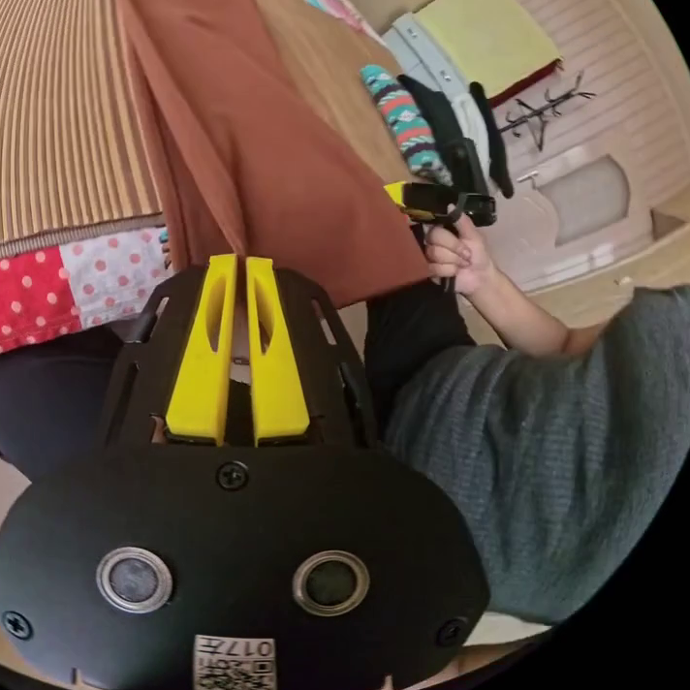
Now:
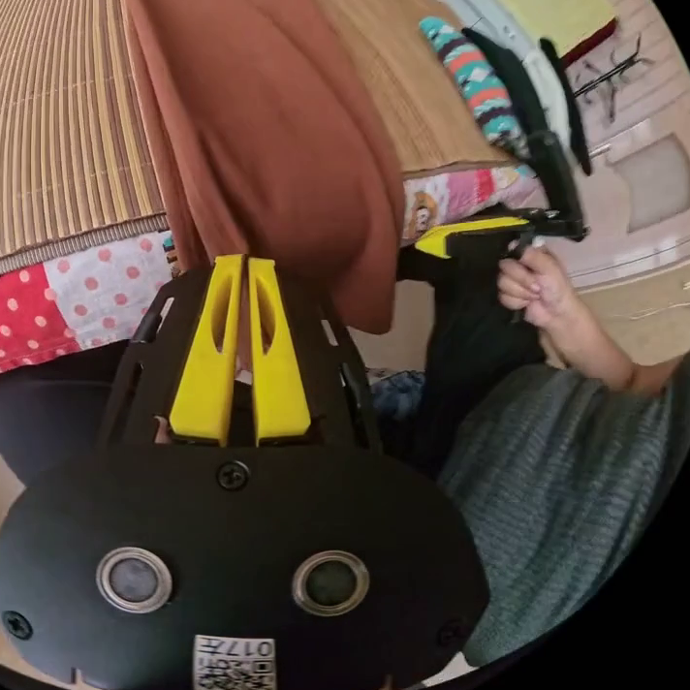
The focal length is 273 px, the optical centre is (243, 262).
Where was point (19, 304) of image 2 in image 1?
[34, 282]
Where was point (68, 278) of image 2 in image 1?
[81, 260]
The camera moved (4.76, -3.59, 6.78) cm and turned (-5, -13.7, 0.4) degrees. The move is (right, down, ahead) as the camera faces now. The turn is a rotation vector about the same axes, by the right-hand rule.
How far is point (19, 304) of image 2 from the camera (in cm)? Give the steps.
In image 1: (34, 282)
Lens distortion: too large to triangulate
Depth by eye ≈ 18.3 cm
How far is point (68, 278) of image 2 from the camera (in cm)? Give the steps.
In image 1: (81, 260)
Lens distortion: too large to triangulate
Depth by eye ≈ 19.8 cm
